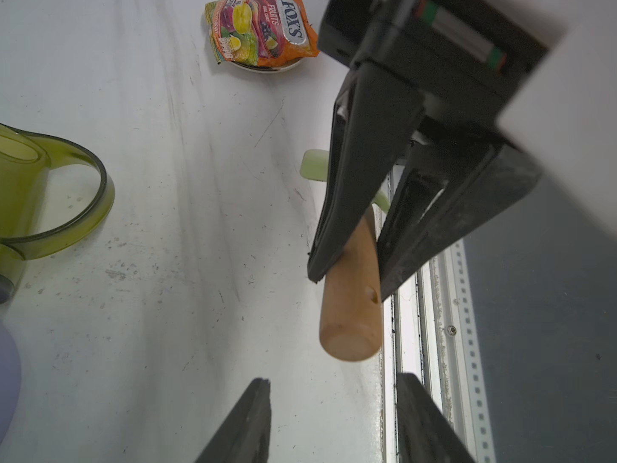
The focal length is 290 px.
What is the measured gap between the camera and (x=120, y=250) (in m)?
0.297

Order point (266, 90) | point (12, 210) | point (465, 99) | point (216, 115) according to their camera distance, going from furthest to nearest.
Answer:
1. point (266, 90)
2. point (216, 115)
3. point (12, 210)
4. point (465, 99)

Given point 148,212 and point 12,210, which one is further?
point 148,212

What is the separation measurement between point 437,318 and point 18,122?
0.511 m

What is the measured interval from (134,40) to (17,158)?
0.246 meters

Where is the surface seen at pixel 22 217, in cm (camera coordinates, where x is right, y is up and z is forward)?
(-23.6, 1.2, 24.8)

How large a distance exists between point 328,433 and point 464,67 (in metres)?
0.278

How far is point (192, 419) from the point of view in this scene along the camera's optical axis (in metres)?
0.251

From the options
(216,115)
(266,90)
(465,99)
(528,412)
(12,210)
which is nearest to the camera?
(465,99)

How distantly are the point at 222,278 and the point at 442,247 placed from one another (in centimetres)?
23.7

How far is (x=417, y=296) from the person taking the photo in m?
0.316

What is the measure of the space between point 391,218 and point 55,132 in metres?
0.400

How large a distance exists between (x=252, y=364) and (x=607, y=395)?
0.377m

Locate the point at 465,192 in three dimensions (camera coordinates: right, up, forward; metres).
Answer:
(0.054, 0.013, 0.095)

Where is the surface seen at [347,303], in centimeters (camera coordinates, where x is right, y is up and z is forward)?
(1.5, -2.5, 10.8)

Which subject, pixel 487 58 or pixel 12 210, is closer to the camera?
pixel 487 58

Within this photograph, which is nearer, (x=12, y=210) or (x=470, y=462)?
(x=470, y=462)

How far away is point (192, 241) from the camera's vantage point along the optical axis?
0.309 meters

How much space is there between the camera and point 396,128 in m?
0.091

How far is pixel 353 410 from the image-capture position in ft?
0.874

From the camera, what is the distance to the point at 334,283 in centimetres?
11.7

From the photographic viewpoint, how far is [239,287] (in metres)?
0.297

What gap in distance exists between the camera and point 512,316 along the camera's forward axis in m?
0.318
